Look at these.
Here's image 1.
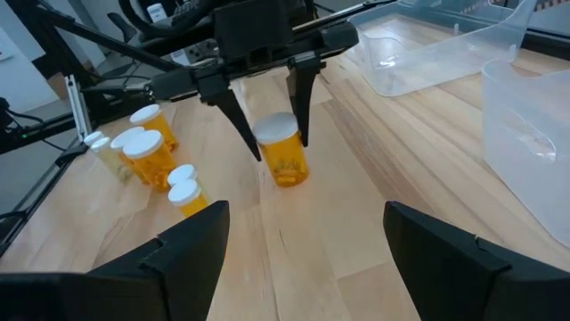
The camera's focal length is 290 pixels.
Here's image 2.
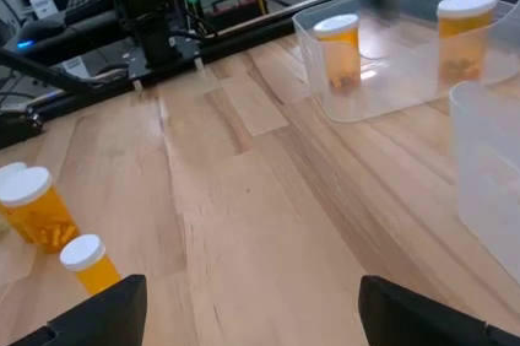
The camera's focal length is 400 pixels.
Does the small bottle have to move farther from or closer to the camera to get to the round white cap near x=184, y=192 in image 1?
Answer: closer
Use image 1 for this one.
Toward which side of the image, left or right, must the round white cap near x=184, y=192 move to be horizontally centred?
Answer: right
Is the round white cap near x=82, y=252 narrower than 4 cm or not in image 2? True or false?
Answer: True.
